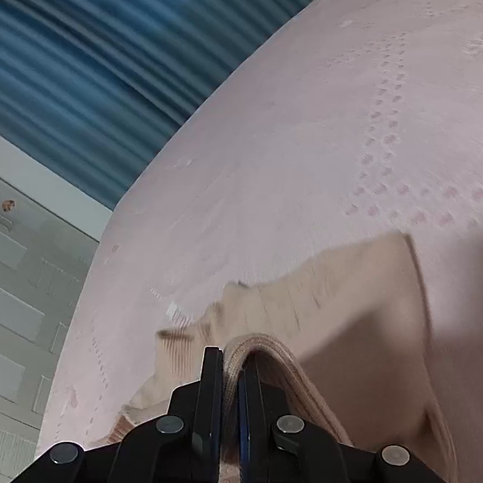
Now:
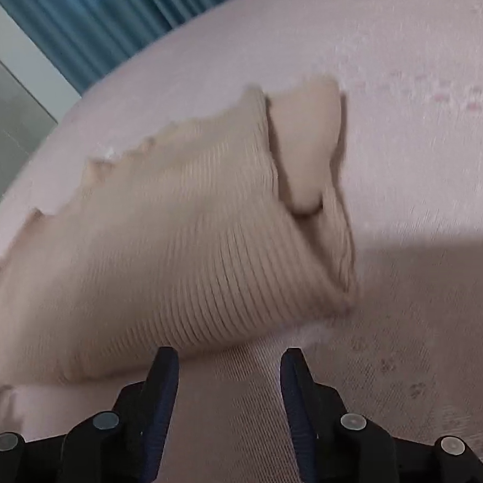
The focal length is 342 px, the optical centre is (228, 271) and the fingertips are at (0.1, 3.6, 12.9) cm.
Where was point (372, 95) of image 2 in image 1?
[437, 232]
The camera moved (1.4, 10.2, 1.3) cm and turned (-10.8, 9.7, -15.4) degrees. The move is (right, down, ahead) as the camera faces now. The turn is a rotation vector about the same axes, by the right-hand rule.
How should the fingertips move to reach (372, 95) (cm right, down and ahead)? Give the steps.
Same point in image 1: (437, 232)
Lens distortion: too large to triangulate
Depth by eye ≈ 22.0 cm
Right of the camera ≈ 11.0 cm
Down from the camera ≈ -13.5 cm
From the fingertips = (right, down, depth) - fingertips = (11.0, -13.5, 22.0) - (0.1, 3.6, 12.9) = (10.9, -17.1, 9.1) cm
Is that point where the fingertips would close? no
